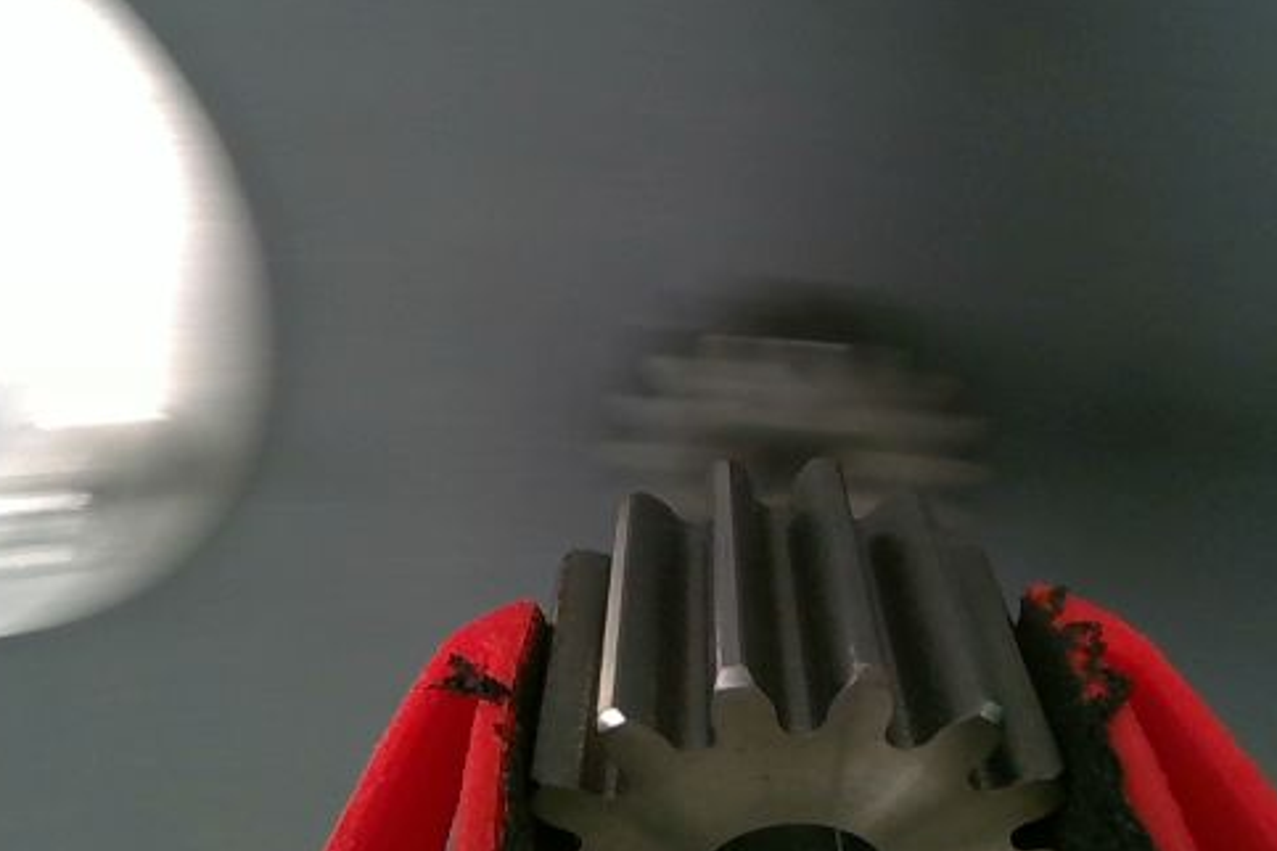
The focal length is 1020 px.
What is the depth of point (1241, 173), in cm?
15.2
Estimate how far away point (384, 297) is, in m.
0.160
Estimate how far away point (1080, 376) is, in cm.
16.7
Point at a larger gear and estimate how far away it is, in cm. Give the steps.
Location: (794, 762)
Edges: (540, 732), (1048, 732)
Apparent size = 1048 − 540 = 508 px
Real size ≈ 4.0 cm
Depth = focal length × real size / apparent size = 1020 × 4.0 / 508 = 8.0 cm
